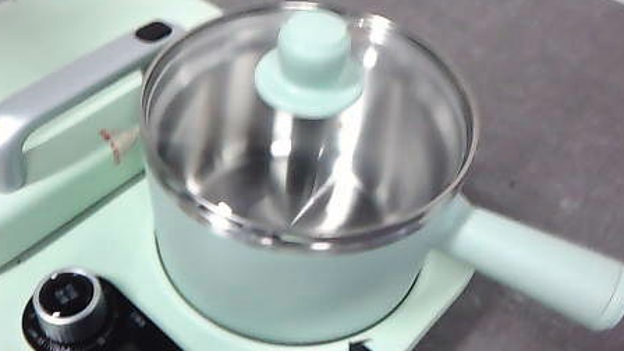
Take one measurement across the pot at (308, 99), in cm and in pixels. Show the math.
True size ~ 14.9 cm
Opposite edges: (378, 17), (392, 307)
Size in the image = sqrt((392 - 378)**2 + (307 - 17)**2) = 290 px
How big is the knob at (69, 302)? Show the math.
True size ~ 3.8 cm
Opposite edges: (58, 270), (82, 341)
Size in the image = sqrt((82 - 58)**2 + (341 - 270)**2) = 75 px
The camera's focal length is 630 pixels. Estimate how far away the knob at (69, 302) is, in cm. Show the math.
Depth = focal length * true size / size in the image = 630 * 3.8 / 75 = 31.9 cm
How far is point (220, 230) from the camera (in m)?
0.266
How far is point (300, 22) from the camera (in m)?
0.270
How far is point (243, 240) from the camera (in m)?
0.264
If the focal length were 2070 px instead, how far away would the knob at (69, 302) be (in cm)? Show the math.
Depth = focal length * true size / size in the image = 2070 * 3.8 / 75 = 104.9 cm
